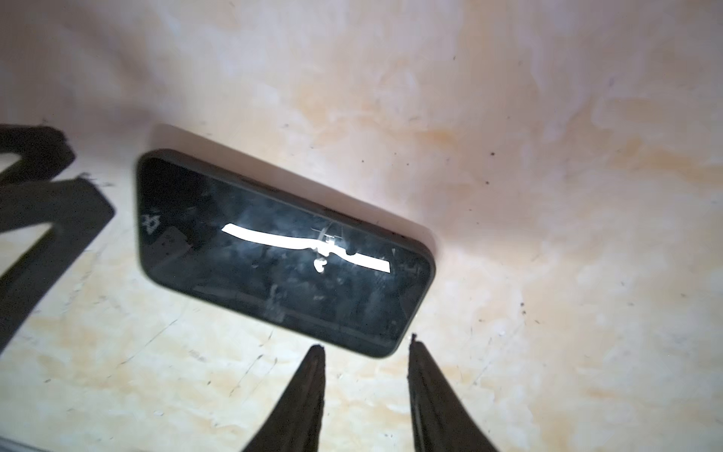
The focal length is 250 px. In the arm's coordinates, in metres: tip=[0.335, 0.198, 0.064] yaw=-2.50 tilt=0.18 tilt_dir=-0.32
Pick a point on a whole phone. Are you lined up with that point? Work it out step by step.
Whole phone: at (281, 251)
Where the gripper would land: (371, 293)
Offset right in the picture ≈ -0.047 m
Offset up in the picture ≈ 0.022 m
Picture right, in the arm's axes = (cos(yaw), sin(yaw)) = (cos(-2.50), sin(-2.50)) = (-0.801, -0.598)
Picture up, in the arm's axes = (-sin(yaw), cos(yaw)) = (0.598, -0.801)
Move = offset right × picture right + offset up × picture up = -0.047 × (-0.801, -0.598) + 0.022 × (0.598, -0.801) = (0.051, 0.010) m
New position = tip + move = (0.335, 0.198) + (0.051, 0.010) = (0.386, 0.208) m
Length of the move = √(0.051² + 0.010²) = 0.052 m
Lined up (within 0.02 m)? 0.052 ≥ 0.02, so no
